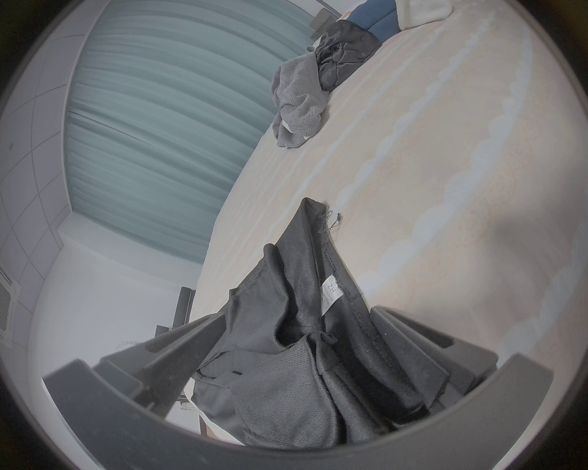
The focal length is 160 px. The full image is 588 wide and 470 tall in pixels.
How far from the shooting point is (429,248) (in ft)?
0.23

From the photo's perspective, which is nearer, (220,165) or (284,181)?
(284,181)

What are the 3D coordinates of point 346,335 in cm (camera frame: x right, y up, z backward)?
(3.3, -6.3, -8.7)

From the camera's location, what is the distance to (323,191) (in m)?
0.17

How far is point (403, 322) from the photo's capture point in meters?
0.07

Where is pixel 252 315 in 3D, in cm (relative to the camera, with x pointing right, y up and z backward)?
(-5.0, -9.7, -17.7)

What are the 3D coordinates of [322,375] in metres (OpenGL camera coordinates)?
(0.017, -0.080, -0.072)

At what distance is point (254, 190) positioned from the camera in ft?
1.49

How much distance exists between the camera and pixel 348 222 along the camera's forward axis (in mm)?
126

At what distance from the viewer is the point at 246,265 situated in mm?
285

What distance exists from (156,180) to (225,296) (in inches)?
69.99

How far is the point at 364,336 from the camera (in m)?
0.08

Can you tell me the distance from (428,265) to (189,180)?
1.85 metres

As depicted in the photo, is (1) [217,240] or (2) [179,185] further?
(2) [179,185]

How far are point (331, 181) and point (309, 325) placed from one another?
138 mm

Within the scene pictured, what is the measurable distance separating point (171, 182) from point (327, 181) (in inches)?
72.63

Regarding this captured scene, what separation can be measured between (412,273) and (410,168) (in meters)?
0.07

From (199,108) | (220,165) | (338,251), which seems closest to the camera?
(338,251)

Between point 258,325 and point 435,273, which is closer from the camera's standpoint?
point 435,273

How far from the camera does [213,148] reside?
4.083 feet

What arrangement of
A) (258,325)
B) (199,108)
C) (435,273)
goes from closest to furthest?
(435,273) → (258,325) → (199,108)

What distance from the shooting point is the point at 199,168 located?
4.397ft

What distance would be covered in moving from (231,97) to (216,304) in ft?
4.75
